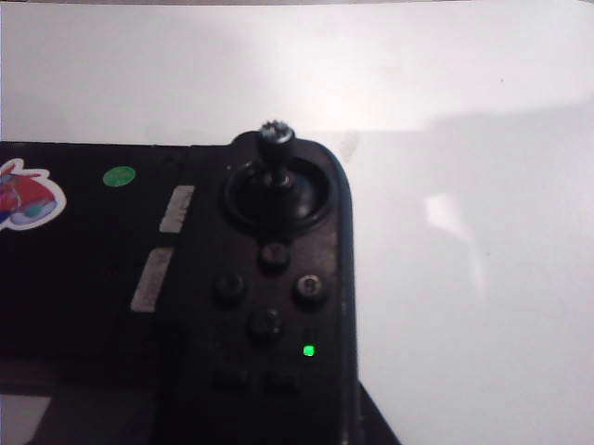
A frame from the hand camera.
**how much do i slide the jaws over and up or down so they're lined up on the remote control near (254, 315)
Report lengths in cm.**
left by 0.1 centimeters, up by 1.8 centimeters

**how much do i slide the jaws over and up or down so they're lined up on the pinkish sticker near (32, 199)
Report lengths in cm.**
left by 7.7 centimeters, up by 1.8 centimeters

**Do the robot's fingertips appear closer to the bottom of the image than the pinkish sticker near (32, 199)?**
yes

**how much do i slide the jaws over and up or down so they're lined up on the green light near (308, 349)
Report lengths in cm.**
right by 1.0 centimeters, up by 1.4 centimeters

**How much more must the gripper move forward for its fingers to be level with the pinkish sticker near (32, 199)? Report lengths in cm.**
about 5.3 centimeters

